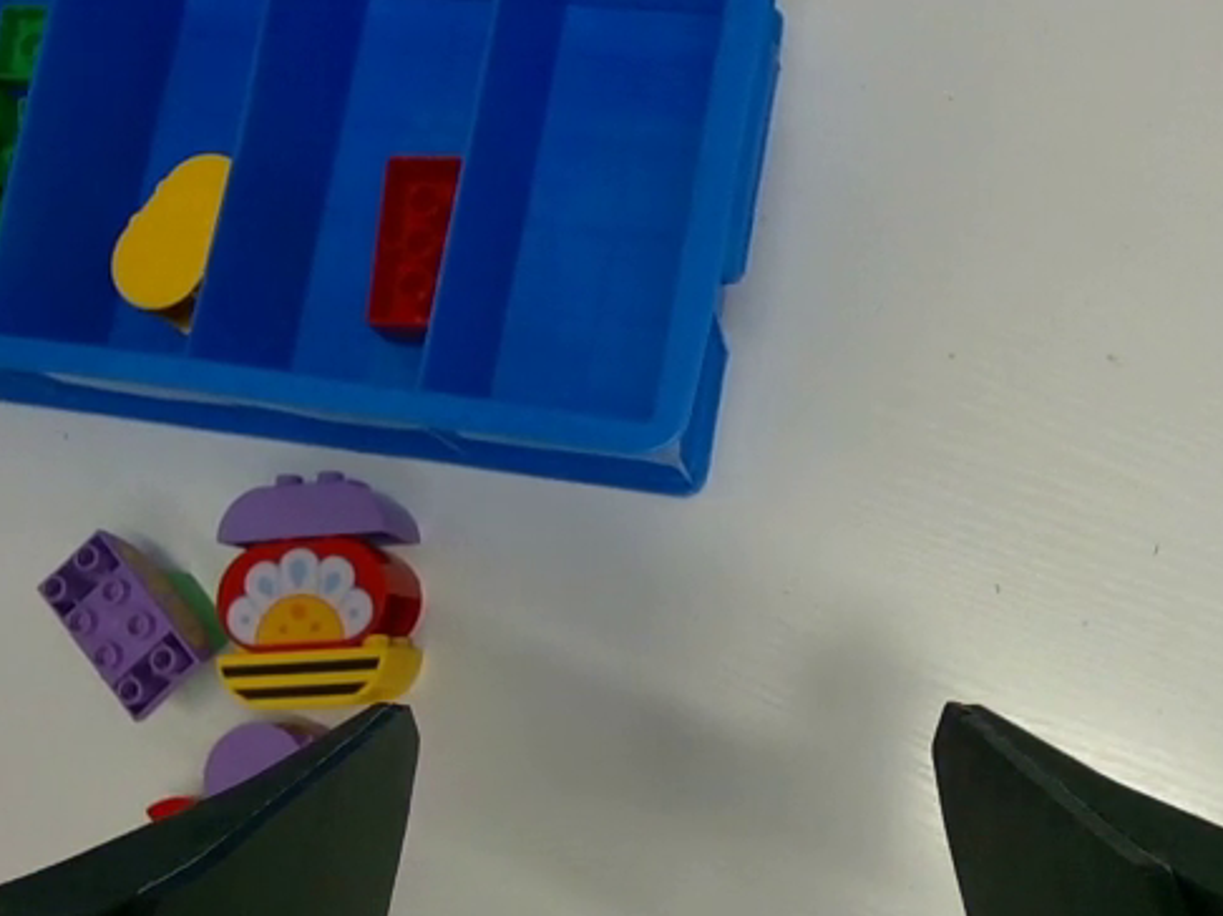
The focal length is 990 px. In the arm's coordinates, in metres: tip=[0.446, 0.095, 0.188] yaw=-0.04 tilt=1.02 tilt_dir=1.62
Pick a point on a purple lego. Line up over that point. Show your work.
Purple lego: pixel (119, 620)
Spot straight below the gripper: (761, 737)
Error right in the picture ≈ -0.220 m
Error up in the picture ≈ 0.041 m
Picture right, in the arm's axes = (cos(yaw), sin(yaw)) = (cos(-0.04), sin(-0.04)) = (0.999, -0.040)
Picture up, in the arm's axes = (-sin(yaw), cos(yaw)) = (0.040, 0.999)
Move = error right × picture right + error up × picture up = -0.220 × (0.999, -0.040) + 0.041 × (0.040, 0.999) = (-0.218, 0.050) m
Target = tip + move = (0.446, 0.095) + (-0.218, 0.050) = (0.228, 0.145) m
Distance to move = √((-0.218)² + 0.050²) = 0.224 m
Lined up before the move (within 0.02 m)? 0.224 ≥ 0.02, so no
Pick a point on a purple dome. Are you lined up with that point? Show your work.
Purple dome: pixel (315, 507)
Spot straight below the gripper: (761, 737)
Error right in the picture ≈ -0.151 m
Error up in the picture ≈ 0.080 m
Picture right, in the arm's axes = (cos(yaw), sin(yaw)) = (cos(-0.04), sin(-0.04)) = (0.999, -0.040)
Picture up, in the arm's axes = (-sin(yaw), cos(yaw)) = (0.040, 0.999)
Move = error right × picture right + error up × picture up = -0.151 × (0.999, -0.040) + 0.080 × (0.040, 0.999) = (-0.148, 0.086) m
Target = tip + move = (0.446, 0.095) + (-0.148, 0.086) = (0.298, 0.181) m
Distance to move = √((-0.148)² + 0.086²) = 0.171 m
Lined up (within 0.02 m)? 0.171 ≥ 0.02, so no
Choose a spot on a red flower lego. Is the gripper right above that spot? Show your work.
Red flower lego: pixel (315, 595)
Spot straight below the gripper: (761, 737)
Error right in the picture ≈ -0.150 m
Error up in the picture ≈ 0.049 m
Picture right, in the arm's axes = (cos(yaw), sin(yaw)) = (cos(-0.04), sin(-0.04)) = (0.999, -0.040)
Picture up, in the arm's axes = (-sin(yaw), cos(yaw)) = (0.040, 0.999)
Move = error right × picture right + error up × picture up = -0.150 × (0.999, -0.040) + 0.049 × (0.040, 0.999) = (-0.148, 0.055) m
Target = tip + move = (0.446, 0.095) + (-0.148, 0.055) = (0.298, 0.150) m
Distance to move = √((-0.148)² + 0.055²) = 0.158 m
Lined up (within 0.02 m)? 0.158 ≥ 0.02, so no
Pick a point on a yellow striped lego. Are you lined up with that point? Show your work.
Yellow striped lego: pixel (315, 670)
Spot straight below the gripper: (761, 737)
Error right in the picture ≈ -0.150 m
Error up in the picture ≈ 0.023 m
Picture right, in the arm's axes = (cos(yaw), sin(yaw)) = (cos(-0.04), sin(-0.04)) = (0.999, -0.040)
Picture up, in the arm's axes = (-sin(yaw), cos(yaw)) = (0.040, 0.999)
Move = error right × picture right + error up × picture up = -0.150 × (0.999, -0.040) + 0.023 × (0.040, 0.999) = (-0.149, 0.029) m
Target = tip + move = (0.446, 0.095) + (-0.149, 0.029) = (0.297, 0.124) m
Distance to move = √((-0.149)² + 0.029²) = 0.152 m
Lined up (within 0.02 m)? 0.152 ≥ 0.02, so no
